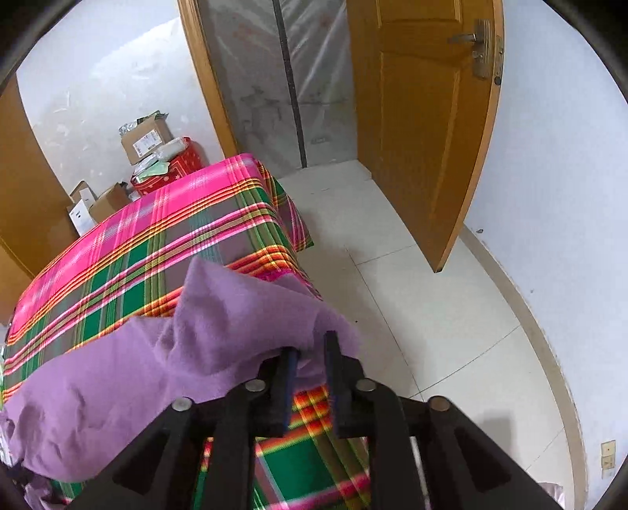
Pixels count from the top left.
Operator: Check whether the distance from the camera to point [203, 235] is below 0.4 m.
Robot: Yes
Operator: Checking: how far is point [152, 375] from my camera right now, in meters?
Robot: 0.145 m
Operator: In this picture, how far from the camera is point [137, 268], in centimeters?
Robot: 23.8 cm
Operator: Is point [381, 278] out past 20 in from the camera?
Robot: Yes
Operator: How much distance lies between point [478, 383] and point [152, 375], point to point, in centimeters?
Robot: 99.4 cm
